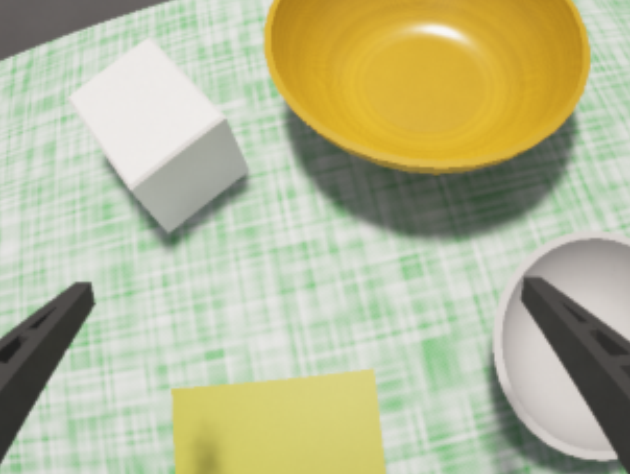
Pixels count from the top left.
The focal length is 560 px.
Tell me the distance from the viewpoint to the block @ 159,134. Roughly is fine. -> Depth: 21 cm.
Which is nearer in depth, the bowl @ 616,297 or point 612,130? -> The closer one is the bowl @ 616,297.
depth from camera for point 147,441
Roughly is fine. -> Point 147,441 sits about 21 cm away.
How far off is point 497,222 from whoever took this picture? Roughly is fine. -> 22 cm.
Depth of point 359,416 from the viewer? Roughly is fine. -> Depth: 20 cm.
